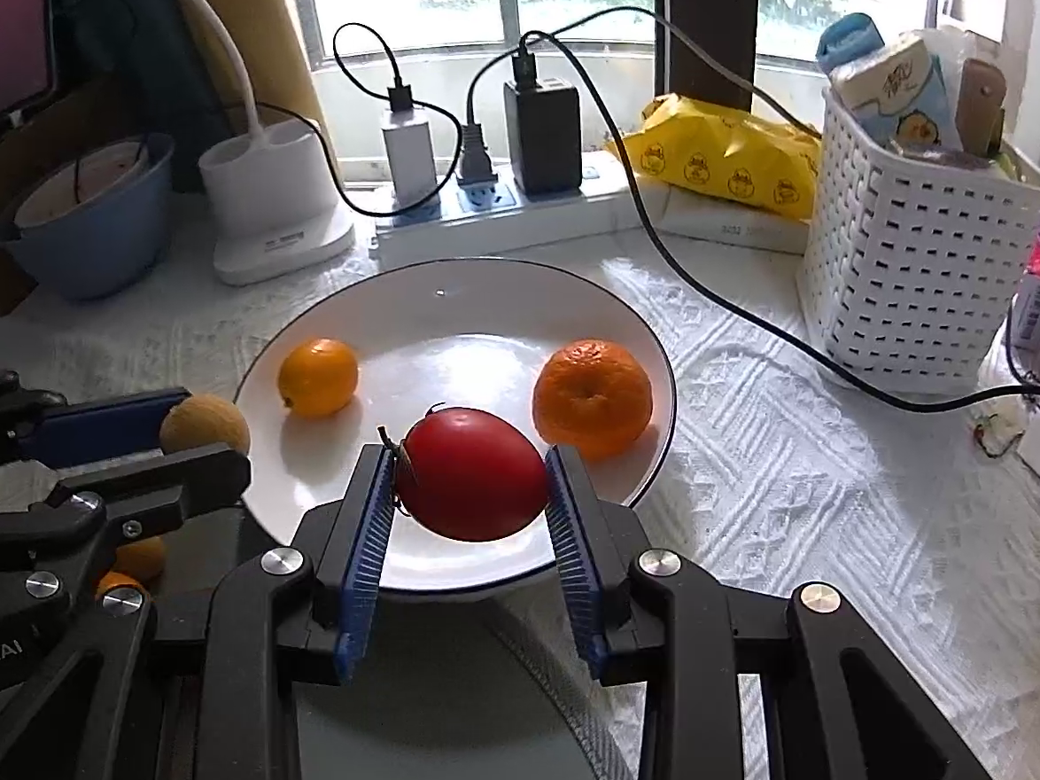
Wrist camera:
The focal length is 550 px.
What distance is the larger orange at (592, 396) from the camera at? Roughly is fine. roughly 18 centimeters
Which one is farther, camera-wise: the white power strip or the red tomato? the white power strip
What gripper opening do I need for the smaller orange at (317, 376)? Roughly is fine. roughly 4 centimeters
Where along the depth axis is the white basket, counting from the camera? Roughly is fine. roughly 16 centimeters
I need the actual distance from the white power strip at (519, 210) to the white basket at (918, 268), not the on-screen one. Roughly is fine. roughly 22 centimeters
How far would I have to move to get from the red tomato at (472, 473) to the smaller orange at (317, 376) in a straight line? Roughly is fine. roughly 13 centimeters
